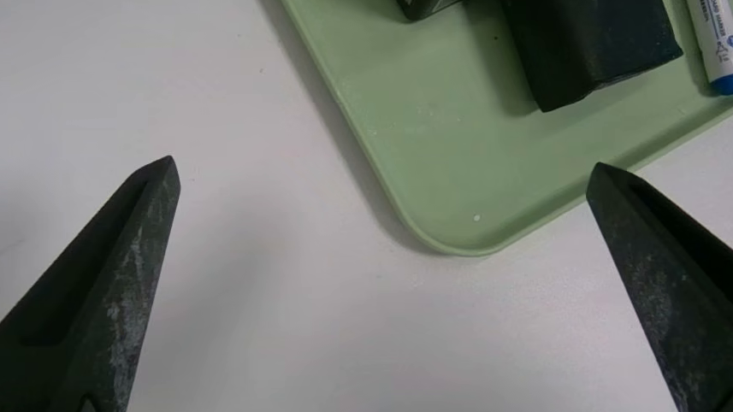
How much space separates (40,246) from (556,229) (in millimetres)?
228

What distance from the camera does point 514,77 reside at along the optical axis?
269 mm

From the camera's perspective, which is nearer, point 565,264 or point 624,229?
point 624,229

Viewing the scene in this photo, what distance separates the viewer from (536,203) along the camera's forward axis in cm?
26.2

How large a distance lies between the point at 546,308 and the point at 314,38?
0.16 metres

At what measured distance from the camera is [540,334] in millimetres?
255

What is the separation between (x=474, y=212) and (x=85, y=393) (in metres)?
0.20

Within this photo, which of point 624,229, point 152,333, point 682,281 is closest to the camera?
point 682,281

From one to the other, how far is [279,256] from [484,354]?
101mm

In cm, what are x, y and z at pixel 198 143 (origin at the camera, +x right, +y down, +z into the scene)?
(-7.4, -2.8, 23.8)

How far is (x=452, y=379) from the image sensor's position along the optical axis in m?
0.24

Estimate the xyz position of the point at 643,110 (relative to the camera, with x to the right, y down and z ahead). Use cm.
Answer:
(13.8, -4.8, 28.0)

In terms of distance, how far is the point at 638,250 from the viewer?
106 mm

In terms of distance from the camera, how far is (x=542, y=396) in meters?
0.25

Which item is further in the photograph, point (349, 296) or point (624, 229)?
point (349, 296)

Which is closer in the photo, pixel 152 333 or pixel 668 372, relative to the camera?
pixel 668 372

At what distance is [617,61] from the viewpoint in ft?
0.77

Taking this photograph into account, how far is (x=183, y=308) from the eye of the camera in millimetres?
227

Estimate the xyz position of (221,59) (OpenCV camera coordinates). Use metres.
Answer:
(-0.066, -0.067, 0.245)

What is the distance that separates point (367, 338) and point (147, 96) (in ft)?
0.47

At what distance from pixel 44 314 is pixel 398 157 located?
0.19 meters

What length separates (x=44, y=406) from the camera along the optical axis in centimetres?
6.4

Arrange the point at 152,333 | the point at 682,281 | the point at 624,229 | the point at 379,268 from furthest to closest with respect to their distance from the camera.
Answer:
the point at 379,268
the point at 152,333
the point at 624,229
the point at 682,281
